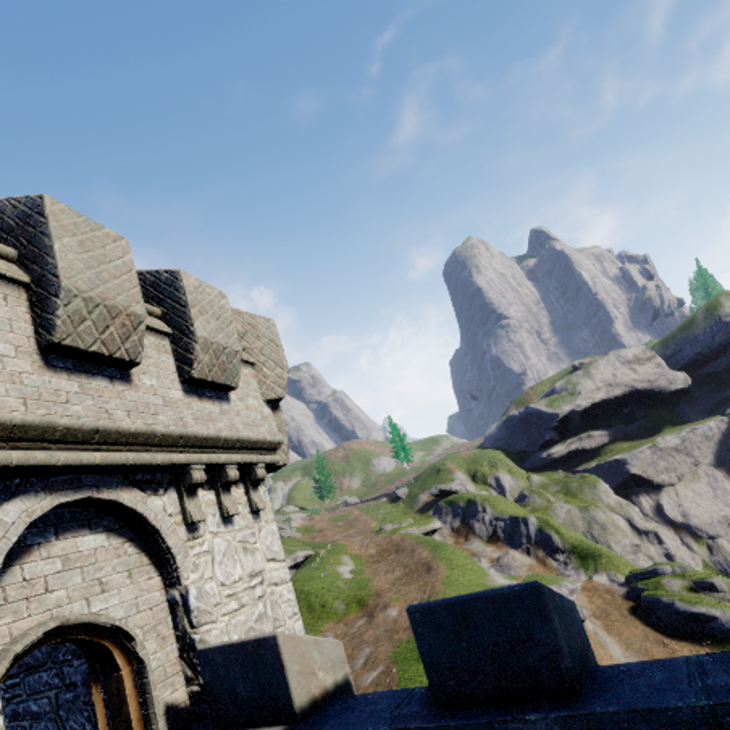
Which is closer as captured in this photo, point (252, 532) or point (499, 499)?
point (252, 532)

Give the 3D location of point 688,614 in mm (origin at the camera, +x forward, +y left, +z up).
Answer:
(33294, -21104, -16457)

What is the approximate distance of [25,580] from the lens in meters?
5.29

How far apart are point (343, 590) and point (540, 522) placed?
1952 centimetres

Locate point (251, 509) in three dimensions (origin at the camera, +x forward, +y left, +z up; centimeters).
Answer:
(937, 215, -274)

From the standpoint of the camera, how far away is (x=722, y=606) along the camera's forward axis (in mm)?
32820

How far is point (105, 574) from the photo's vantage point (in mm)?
6216

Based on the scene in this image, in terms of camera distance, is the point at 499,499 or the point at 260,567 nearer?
the point at 260,567

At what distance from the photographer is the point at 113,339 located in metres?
6.36

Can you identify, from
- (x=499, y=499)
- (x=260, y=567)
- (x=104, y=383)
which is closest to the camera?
(x=104, y=383)

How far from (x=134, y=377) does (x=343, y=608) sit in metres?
39.2

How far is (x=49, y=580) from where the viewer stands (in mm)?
5532

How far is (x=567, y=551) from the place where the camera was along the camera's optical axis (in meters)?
44.7

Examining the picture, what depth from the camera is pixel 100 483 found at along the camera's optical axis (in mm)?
6206

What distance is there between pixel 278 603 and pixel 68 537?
14.3ft

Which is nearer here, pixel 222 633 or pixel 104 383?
pixel 104 383

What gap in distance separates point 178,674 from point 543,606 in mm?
5093

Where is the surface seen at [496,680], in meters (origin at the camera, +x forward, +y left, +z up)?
(4.51, -1.19, -2.89)

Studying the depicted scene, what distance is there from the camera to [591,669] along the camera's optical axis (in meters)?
4.69

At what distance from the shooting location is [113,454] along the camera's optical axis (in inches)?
243

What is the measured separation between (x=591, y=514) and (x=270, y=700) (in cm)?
5869

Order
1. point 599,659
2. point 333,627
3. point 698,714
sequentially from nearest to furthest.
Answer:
point 698,714 < point 599,659 < point 333,627

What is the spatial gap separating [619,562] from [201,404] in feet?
143
